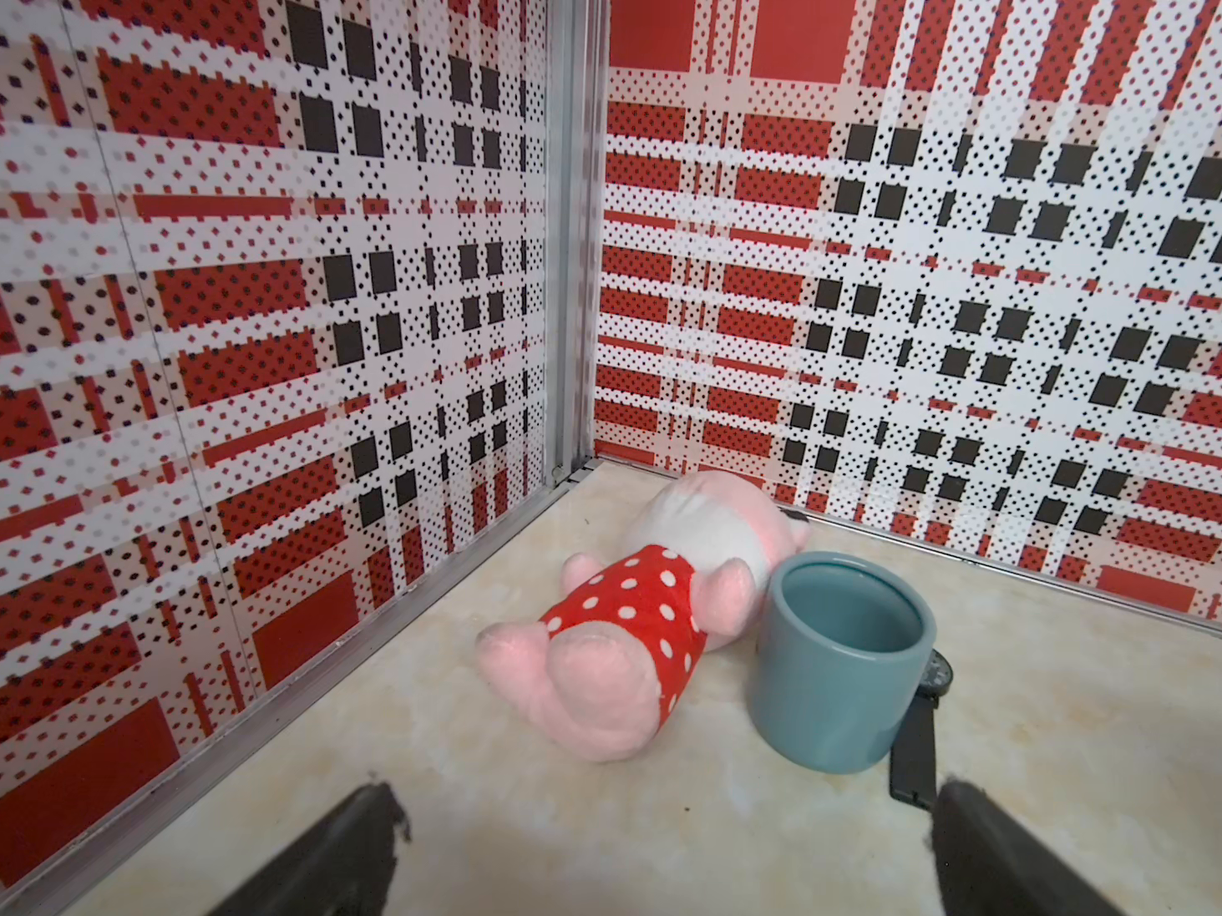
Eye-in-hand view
**Do you know how wide the squat grey-blue mug is?
(A) 71mm
(B) 115mm**
A

**Looking at this photo, what's the depth of the squat grey-blue mug?
(A) 1080mm
(B) 123mm
(C) 524mm
(D) 254mm**
D

